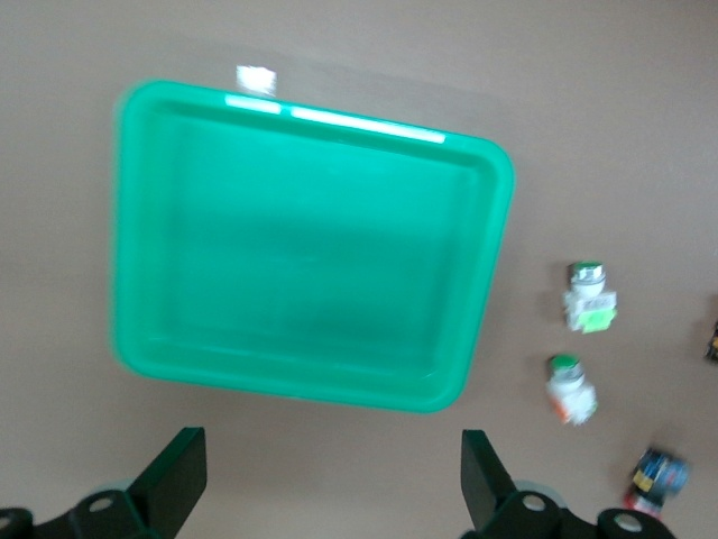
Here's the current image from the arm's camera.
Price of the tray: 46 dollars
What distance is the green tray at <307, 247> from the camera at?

About 406 mm

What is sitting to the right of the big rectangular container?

A few small bottle-like objects are lying to the right of it.

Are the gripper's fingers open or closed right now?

The gripper is open, with its two black fingers spread well apart.

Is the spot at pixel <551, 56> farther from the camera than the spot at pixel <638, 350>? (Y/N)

N

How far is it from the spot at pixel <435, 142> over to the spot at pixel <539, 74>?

About 113 mm

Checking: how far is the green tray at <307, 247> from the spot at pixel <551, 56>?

About 272 mm

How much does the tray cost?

The tray costs 46 dollars.

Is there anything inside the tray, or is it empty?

The tray is empty.

